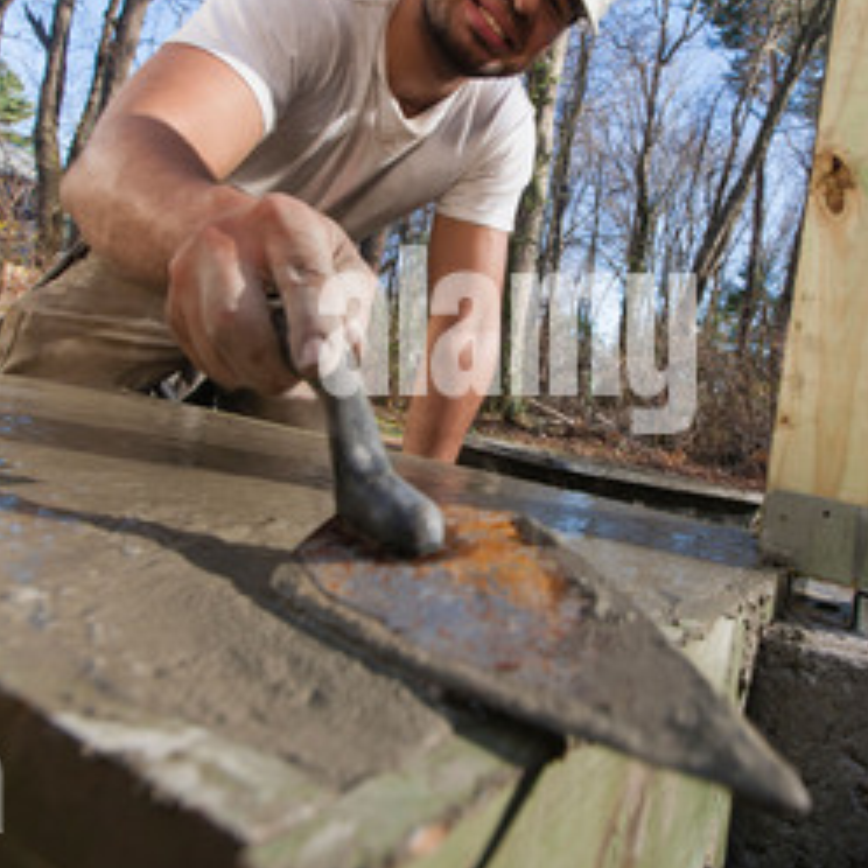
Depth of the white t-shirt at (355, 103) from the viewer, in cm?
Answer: 118.4 centimetres.
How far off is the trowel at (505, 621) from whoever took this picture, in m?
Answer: 0.488 metres.
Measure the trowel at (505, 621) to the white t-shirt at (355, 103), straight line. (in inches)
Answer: 32.7 inches.
